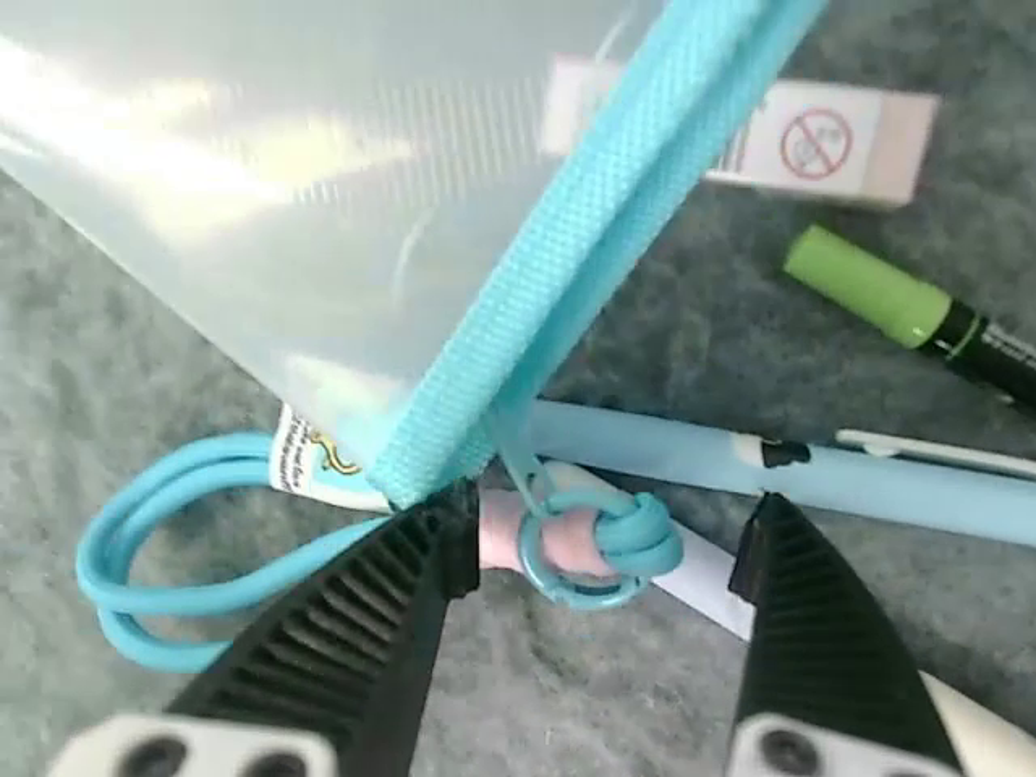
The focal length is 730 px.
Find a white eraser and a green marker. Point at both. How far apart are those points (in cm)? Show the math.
White eraser: pixel (810, 138), depth ≈ 12.7 cm
Green marker: pixel (883, 288), depth ≈ 12.4 cm
Offset across the image ≈ 2.9 cm
Depth offset = 12.7 - 12.4 = 0.3 cm
Straight-line distance = √(offset across the image² + depth offset²) = √(2.9² + 0.3²) = 2.9 cm
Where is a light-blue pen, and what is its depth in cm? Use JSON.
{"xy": [729, 462], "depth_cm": 13.3}
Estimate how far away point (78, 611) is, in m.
0.191
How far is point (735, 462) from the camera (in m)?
0.133
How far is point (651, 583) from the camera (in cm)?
14.8
